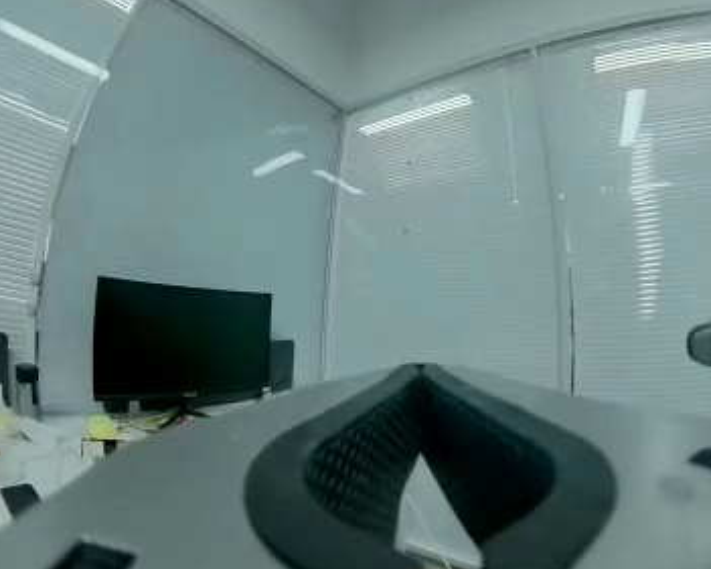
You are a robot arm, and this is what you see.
How distant is the spot at pixel (193,21) from the spot at pixel (329,225)?
1) 61.1 cm
2) 86.9 cm
3) 123.6 cm
4) 175.8 cm
=> 3
What depth would a depth sensor at the camera report for the spot at pixel (357,112)?
1) 255.0 cm
2) 167.9 cm
3) 110.6 cm
=> 2
Which would the camera see as farther away: the spot at pixel (628,158) or the spot at pixel (193,21)?
1) the spot at pixel (193,21)
2) the spot at pixel (628,158)
=> 1
the spot at pixel (521,296) vs the spot at pixel (592,318), which is further away
1) the spot at pixel (521,296)
2) the spot at pixel (592,318)
=> 1
How far from the camera would you say the spot at pixel (412,274) is?
1) 28.5 cm
2) 137.9 cm
3) 303.2 cm
4) 62.7 cm
=> 2
How far back from the lens is the spot at pixel (329,225)?
1) 841.2 cm
2) 291.6 cm
3) 171.6 cm
4) 495.2 cm
=> 3
Measure the spot at pixel (357,112) to the spot at pixel (521,296), straight line.
1) 42.7 cm
2) 63.7 cm
3) 141.9 cm
4) 95.1 cm
=> 3
